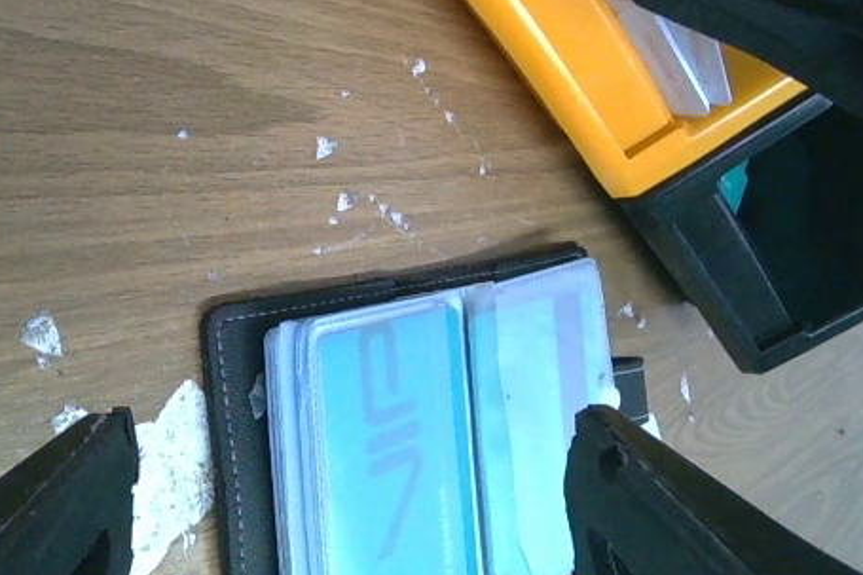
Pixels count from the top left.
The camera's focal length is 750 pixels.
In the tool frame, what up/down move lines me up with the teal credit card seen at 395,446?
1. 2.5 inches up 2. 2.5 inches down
2
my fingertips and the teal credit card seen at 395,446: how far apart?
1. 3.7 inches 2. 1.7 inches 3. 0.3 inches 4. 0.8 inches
1
